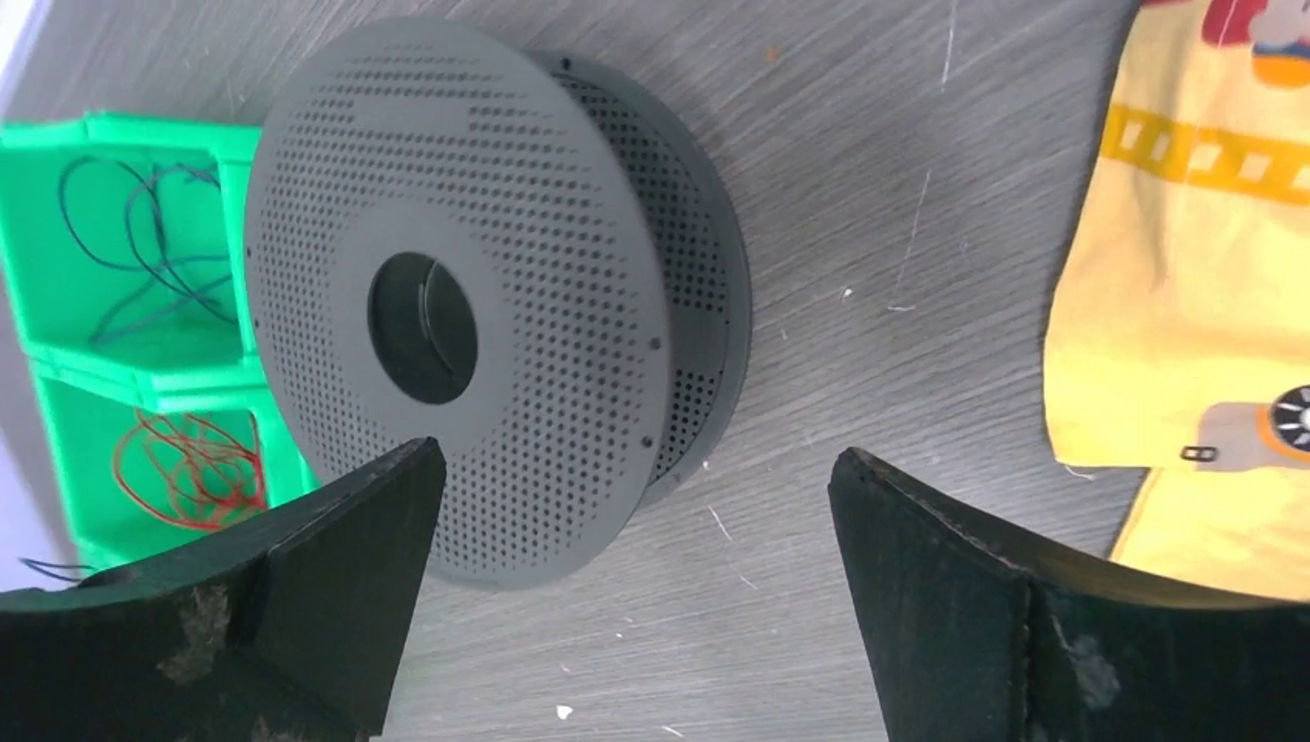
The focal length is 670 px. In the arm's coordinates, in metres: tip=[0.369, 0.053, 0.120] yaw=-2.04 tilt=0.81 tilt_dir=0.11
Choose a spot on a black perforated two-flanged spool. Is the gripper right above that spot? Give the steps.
Black perforated two-flanged spool: pixel (498, 285)
Where the gripper would land: (786, 373)
Gap right in the image ≈ -0.072 m
Gap up in the image ≈ 0.033 m
Image right, in the arm's axes = (cos(yaw), sin(yaw)) = (cos(-2.04), sin(-2.04)) = (-0.452, -0.892)
Image up, in the arm's axes = (-sin(yaw), cos(yaw)) = (0.892, -0.452)
Move = gap right × image right + gap up × image up = -0.072 × (-0.452, -0.892) + 0.033 × (0.892, -0.452) = (0.062, 0.049) m
Goal = tip + move = (0.369, 0.053) + (0.062, 0.049) = (0.431, 0.102) m
Distance to move = √(0.062² + 0.049²) = 0.079 m
Lined up (within 0.02 m)? 0.079 ≥ 0.02, so no
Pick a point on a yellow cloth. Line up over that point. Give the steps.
Yellow cloth: pixel (1181, 313)
Where the gripper would land: (786, 373)
Gap right in the image ≈ 0.107 m
Gap up in the image ≈ 0.031 m
Image right, in the arm's axes = (cos(yaw), sin(yaw)) = (cos(-2.04), sin(-2.04)) = (-0.452, -0.892)
Image up, in the arm's axes = (-sin(yaw), cos(yaw)) = (0.892, -0.452)
Move = gap right × image right + gap up × image up = 0.107 × (-0.452, -0.892) + 0.031 × (0.892, -0.452) = (-0.021, -0.109) m
Goal = tip + move = (0.369, 0.053) + (-0.021, -0.109) = (0.348, -0.056) m
Distance to move = √((-0.021)² + (-0.109)²) = 0.111 m
Lined up to begin with (within 0.02 m)? 0.111 ≥ 0.02, so no
